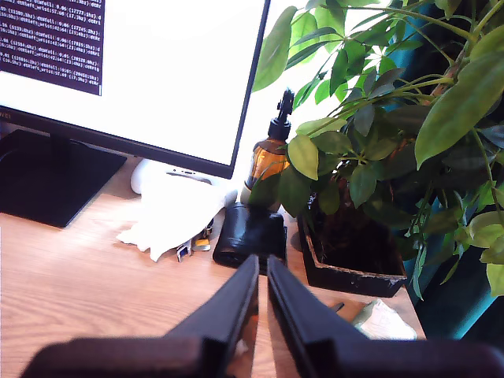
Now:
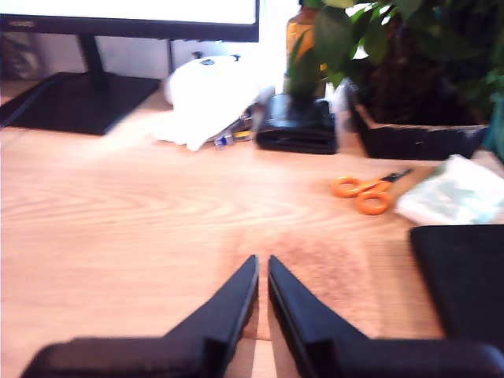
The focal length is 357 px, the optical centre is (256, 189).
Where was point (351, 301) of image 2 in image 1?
out of view
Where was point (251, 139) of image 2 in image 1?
[209, 250]
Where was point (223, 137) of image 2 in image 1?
[185, 248]
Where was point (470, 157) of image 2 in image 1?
[392, 297]
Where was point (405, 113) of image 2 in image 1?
[344, 242]
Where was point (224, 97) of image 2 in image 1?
[190, 211]
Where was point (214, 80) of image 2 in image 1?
[184, 192]
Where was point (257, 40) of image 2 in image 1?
[230, 177]
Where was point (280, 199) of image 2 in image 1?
hidden
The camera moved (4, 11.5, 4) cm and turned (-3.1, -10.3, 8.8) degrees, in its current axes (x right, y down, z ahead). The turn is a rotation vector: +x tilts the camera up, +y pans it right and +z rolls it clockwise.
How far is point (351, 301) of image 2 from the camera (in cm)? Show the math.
Same point in image 1: out of view, so can't triangulate
Depth ≈ 23.6 cm
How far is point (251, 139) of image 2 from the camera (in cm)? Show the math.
Same point in image 1: (209, 250)
Lens distortion: small
Without the rotation = (209, 250) rotated by (3.1, 10.3, -8.8) degrees = (282, 232)
Disparity in y = 232 - 139 = 93 px
Pixels from centre = 232 - 189 = 43 px
Depth = (focal length * move down - pixels from centre * move ahead) / disparity = (357 * 11.5 - 43 * 4) / 93 = (4105.5 - 172) / 93 = 3933.5 / 93 = 42.3 cm
